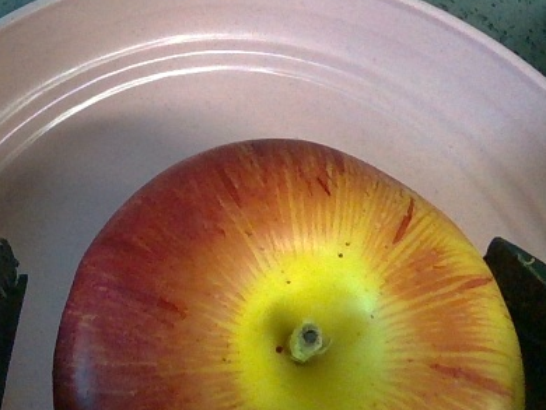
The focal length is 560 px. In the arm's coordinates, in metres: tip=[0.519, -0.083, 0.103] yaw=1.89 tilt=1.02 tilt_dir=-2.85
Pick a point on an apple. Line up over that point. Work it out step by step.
Apple: pixel (276, 302)
Where the gripper would land: (239, 247)
Error right in the image ≈ 0.000 m
Error up in the image ≈ -0.015 m
Image right, in the arm's axes = (cos(yaw), sin(yaw)) = (cos(1.89), sin(1.89)) = (-0.314, 0.949)
Image up, in the arm's axes = (-sin(yaw), cos(yaw)) = (-0.949, -0.314)
Move = error right × image right + error up × image up = 0.000 × (-0.314, 0.949) + (-0.015) × (-0.949, -0.314) = (0.014, 0.005) m
New position = tip + move = (0.519, -0.083) + (0.014, 0.005) = (0.533, -0.078) m
Distance to move = √(0.014² + 0.005²) = 0.015 m
Lined up to begin with (within 0.02 m)? 0.015 < 0.02, so yes
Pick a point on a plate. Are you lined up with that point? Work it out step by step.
Plate: pixel (132, 72)
Where the gripper would land: (239, 247)
Error right in the image ≈ -0.023 m
Error up in the image ≈ 0.054 m
Image right, in the arm's axes = (cos(yaw), sin(yaw)) = (cos(1.89), sin(1.89)) = (-0.314, 0.949)
Image up, in the arm's axes = (-sin(yaw), cos(yaw)) = (-0.949, -0.314)
Move = error right × image right + error up × image up = -0.023 × (-0.314, 0.949) + 0.054 × (-0.949, -0.314) = (-0.044, -0.039) m
New position = tip + move = (0.519, -0.083) + (-0.044, -0.039) = (0.475, -0.122) m
Distance to move = √((-0.044)² + (-0.039)²) = 0.059 m
Lined up (within 0.02 m)? 0.059 ≥ 0.02, so no
